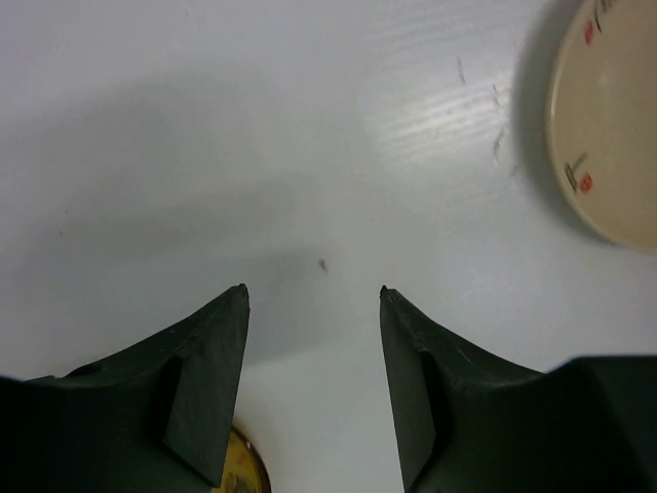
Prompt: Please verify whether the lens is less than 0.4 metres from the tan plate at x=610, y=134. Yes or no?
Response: Yes

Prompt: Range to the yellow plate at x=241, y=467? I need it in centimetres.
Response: About 23.9 centimetres

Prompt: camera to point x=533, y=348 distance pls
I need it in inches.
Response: About 9.1 inches

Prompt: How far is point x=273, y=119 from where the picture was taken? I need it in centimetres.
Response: About 19.0 centimetres

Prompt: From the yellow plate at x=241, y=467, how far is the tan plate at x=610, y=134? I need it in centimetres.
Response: About 27.0 centimetres

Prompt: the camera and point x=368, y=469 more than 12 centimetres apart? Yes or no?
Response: Yes

